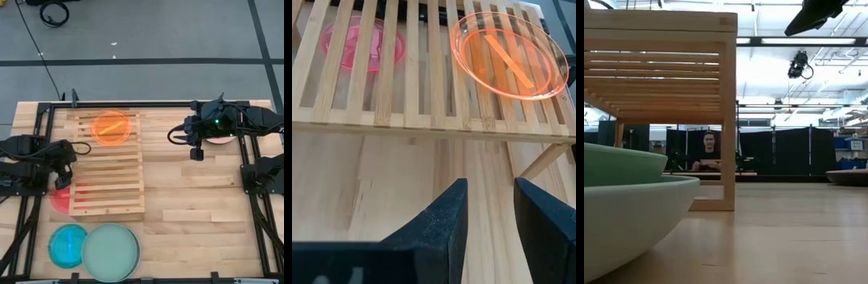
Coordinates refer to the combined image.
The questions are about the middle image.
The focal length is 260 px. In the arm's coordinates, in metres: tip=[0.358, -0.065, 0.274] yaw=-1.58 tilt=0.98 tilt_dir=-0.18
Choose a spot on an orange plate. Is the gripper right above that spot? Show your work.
Orange plate: at (510, 54)
Going straight down, the gripper lands at: (425, 273)
Error right in the picture ≈ 0.068 m
Error up in the picture ≈ 0.235 m
Picture right, in the arm's axes = (cos(yaw), sin(yaw)) = (cos(-1.58), sin(-1.58)) = (-0.009, -1.000)
Picture up, in the arm's axes = (-sin(yaw), cos(yaw)) = (1.000, -0.009)
Move = error right × picture right + error up × picture up = 0.068 × (-0.009, -1.000) + 0.235 × (1.000, -0.009) = (0.234, -0.070) m
Target = tip + move = (0.358, -0.065) + (0.234, -0.070) = (0.592, -0.135) m
Length of the move = √(0.234² + (-0.070)²) = 0.244 m
Lined up (within 0.02 m)? 0.244 ≥ 0.02, so no
